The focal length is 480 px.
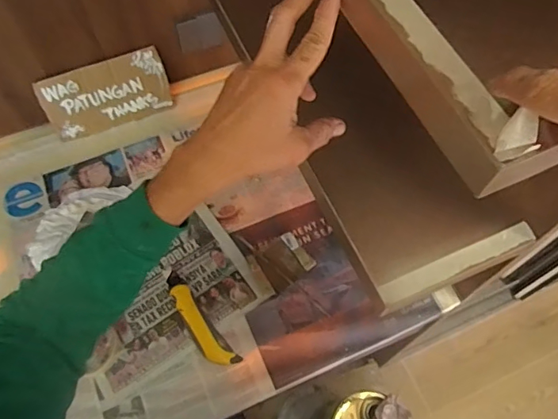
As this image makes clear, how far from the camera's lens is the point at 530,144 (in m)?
0.268

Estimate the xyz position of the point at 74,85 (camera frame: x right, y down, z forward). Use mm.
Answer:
(-352, -214, 829)

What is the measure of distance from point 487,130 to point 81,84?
29.28 inches

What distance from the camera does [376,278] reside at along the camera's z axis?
53.5 cm

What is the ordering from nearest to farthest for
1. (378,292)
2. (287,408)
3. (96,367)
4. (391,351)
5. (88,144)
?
1. (378,292)
2. (96,367)
3. (88,144)
4. (287,408)
5. (391,351)

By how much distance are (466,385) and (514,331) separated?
0.721 ft

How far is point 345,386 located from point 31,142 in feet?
2.831

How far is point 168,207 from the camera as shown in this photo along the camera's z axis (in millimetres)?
370

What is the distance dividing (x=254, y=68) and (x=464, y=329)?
1.347 meters

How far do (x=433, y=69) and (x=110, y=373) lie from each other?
62.0 cm

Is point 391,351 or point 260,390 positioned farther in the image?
point 391,351

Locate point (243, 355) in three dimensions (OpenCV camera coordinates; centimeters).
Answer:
(-5.3, 21.9, 72.3)

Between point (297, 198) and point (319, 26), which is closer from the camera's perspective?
point (319, 26)

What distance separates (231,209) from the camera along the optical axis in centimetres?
82.6

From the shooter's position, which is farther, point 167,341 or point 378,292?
point 167,341

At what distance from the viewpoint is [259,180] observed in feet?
2.809

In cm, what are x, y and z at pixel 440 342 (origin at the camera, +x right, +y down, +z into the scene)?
(49.6, 40.8, 147.9)

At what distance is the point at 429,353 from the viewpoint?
1.474 m

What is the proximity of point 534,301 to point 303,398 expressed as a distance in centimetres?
79.1

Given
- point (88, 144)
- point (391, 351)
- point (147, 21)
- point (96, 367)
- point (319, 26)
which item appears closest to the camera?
point (319, 26)

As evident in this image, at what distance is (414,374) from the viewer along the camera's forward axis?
4.814 feet

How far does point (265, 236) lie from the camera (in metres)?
0.804

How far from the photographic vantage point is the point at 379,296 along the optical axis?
52.5 cm
